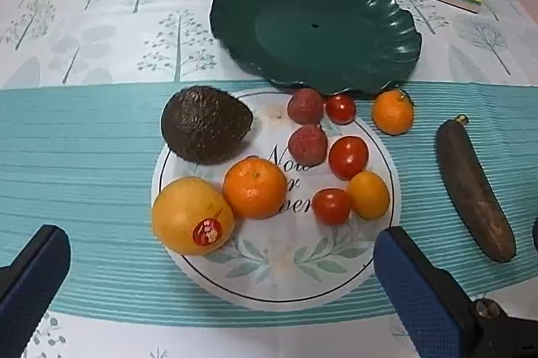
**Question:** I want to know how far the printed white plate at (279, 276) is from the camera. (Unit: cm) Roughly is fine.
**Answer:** about 24 cm

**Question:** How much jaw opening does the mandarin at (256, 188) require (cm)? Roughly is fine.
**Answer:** about 5 cm

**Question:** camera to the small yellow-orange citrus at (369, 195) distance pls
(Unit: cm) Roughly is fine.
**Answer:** about 25 cm

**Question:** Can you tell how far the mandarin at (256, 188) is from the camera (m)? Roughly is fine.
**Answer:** about 0.25 m

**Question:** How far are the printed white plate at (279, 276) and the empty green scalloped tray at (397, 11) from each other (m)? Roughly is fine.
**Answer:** about 0.34 m

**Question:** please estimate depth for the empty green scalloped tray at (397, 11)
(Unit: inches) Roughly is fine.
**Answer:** about 16 in

